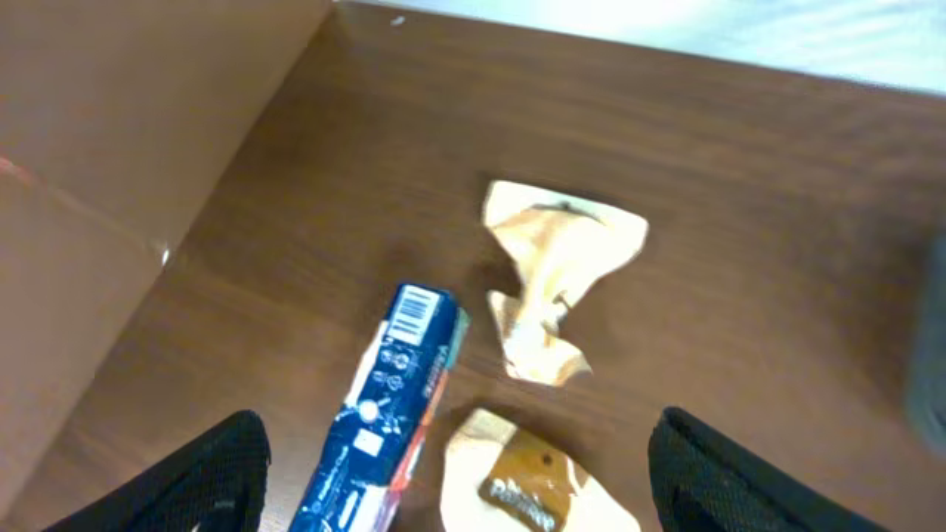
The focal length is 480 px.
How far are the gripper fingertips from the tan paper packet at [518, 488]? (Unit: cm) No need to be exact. 31 cm
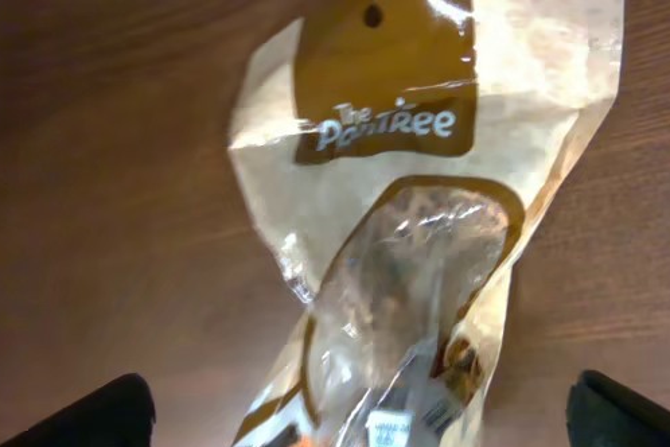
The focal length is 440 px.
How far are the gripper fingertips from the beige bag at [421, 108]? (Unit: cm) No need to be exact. 10 cm
